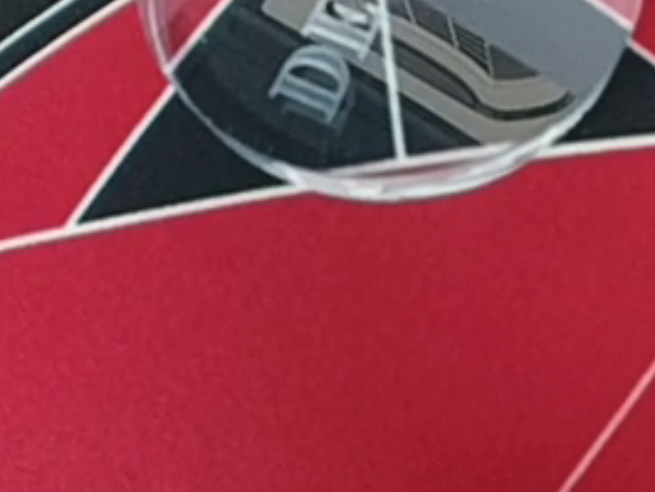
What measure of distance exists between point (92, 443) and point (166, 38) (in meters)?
0.049

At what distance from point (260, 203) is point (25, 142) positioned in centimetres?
3.4

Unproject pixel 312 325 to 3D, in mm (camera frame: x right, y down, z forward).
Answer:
(-2, 9, 98)

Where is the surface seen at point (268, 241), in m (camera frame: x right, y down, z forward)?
(-0.007, -0.001, 0.100)

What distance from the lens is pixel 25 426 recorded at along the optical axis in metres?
0.102

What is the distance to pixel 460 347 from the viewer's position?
0.312 ft

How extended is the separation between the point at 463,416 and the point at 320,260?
24 millimetres

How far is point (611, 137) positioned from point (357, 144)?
30mm

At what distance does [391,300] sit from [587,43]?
38 mm

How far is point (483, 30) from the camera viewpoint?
0.095 m

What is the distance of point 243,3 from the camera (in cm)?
10.0

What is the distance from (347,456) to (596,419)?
29mm

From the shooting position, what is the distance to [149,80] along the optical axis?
4.19 inches

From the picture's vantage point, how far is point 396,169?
0.095 m

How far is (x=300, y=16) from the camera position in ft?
0.322

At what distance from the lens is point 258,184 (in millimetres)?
102

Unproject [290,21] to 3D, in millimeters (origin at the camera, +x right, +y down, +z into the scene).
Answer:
(-5, -26, 98)

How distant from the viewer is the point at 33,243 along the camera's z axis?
0.345 ft
